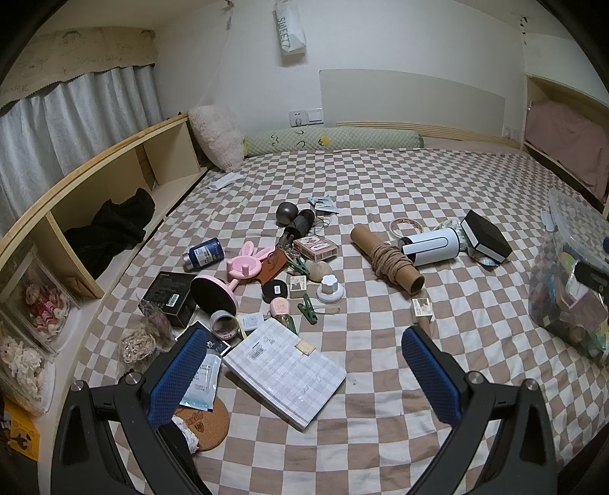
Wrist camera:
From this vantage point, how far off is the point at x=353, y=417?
25.2 cm
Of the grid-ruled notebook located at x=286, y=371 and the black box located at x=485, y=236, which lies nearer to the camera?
the grid-ruled notebook
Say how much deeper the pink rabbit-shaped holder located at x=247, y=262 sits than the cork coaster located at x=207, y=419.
23.2 cm
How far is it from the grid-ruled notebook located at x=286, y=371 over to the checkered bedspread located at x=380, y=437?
15.9 cm
